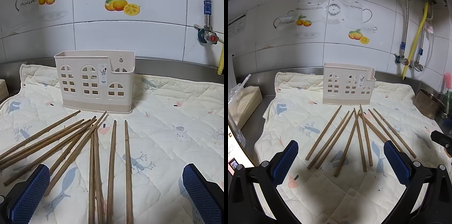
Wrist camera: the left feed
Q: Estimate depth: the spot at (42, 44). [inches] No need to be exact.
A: 20 inches
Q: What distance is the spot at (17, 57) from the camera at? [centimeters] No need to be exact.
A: 54 centimeters
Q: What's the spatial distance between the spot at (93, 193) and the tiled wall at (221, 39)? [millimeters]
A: 509 millimeters
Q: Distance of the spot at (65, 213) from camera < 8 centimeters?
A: no
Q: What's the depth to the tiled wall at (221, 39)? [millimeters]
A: 370 millimeters
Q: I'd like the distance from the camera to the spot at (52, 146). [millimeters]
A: 312 millimeters
